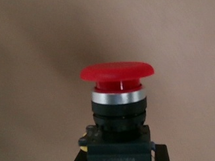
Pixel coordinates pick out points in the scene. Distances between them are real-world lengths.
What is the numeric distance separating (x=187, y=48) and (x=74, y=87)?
15.5 cm

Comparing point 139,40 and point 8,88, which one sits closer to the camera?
point 139,40

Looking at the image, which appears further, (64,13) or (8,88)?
(8,88)

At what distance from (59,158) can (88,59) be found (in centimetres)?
14.4

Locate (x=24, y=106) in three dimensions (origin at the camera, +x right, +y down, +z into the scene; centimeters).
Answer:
(-10.7, 3.3, 35.4)

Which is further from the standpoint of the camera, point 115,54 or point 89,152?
point 115,54

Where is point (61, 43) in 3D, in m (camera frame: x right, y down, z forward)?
(-0.057, -0.047, 0.332)

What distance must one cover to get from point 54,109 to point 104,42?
11.1 centimetres

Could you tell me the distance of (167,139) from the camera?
0.348m

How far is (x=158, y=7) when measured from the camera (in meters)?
0.312

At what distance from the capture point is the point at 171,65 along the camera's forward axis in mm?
326

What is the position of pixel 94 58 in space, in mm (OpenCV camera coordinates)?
(-15, -28, 333)

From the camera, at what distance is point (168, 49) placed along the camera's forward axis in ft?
1.056

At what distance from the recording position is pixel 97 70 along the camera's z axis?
12.9 centimetres

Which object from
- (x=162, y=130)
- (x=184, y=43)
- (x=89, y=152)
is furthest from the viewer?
(x=162, y=130)

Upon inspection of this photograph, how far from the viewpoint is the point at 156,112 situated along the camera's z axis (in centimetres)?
34.2

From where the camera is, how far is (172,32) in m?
0.317

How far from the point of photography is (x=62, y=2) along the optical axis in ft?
1.052

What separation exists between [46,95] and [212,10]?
0.242m

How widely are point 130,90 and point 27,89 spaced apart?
0.812 ft

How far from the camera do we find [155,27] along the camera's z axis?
31.7cm

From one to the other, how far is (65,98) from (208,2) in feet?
0.728

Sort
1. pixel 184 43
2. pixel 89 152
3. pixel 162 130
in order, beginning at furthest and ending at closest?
pixel 162 130 > pixel 184 43 > pixel 89 152
